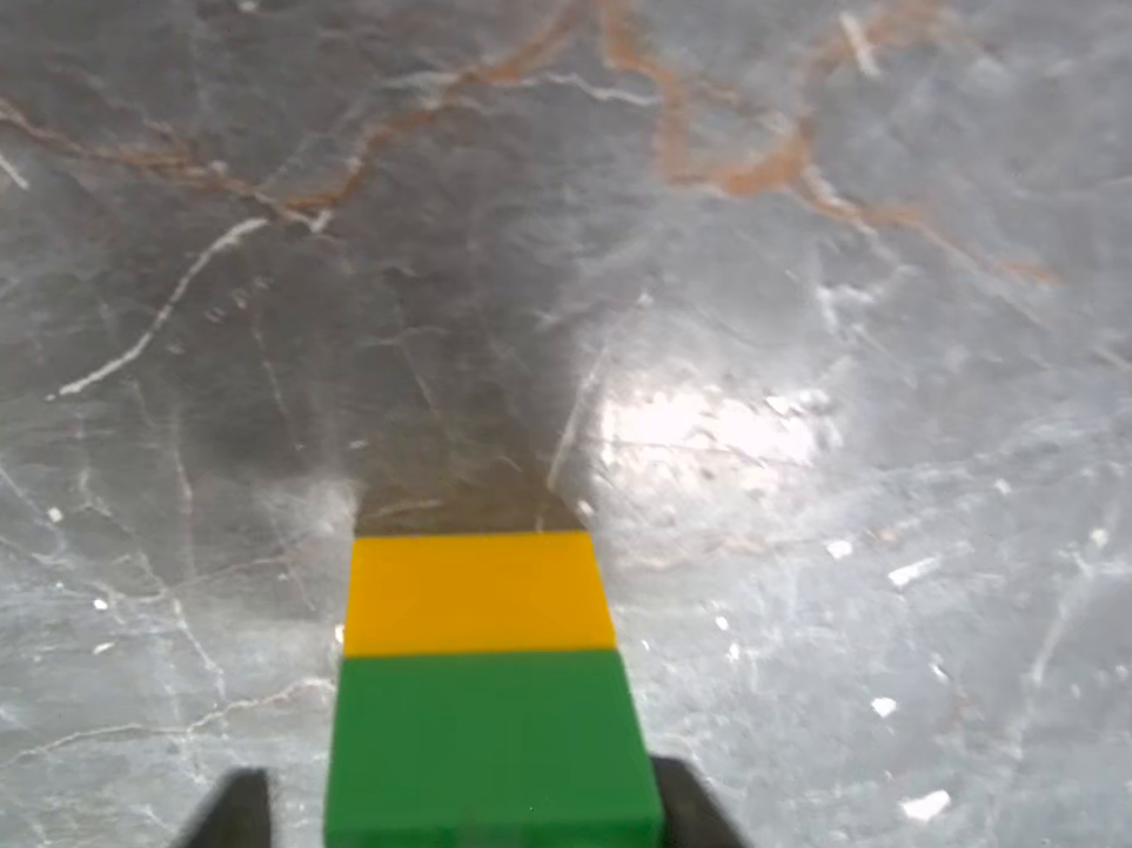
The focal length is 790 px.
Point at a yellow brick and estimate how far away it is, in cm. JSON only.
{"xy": [437, 591], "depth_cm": 9.8}
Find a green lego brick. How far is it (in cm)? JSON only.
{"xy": [493, 801], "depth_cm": 7.6}
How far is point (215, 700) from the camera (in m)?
0.117
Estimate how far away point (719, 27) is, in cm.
7.9
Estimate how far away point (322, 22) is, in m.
0.077
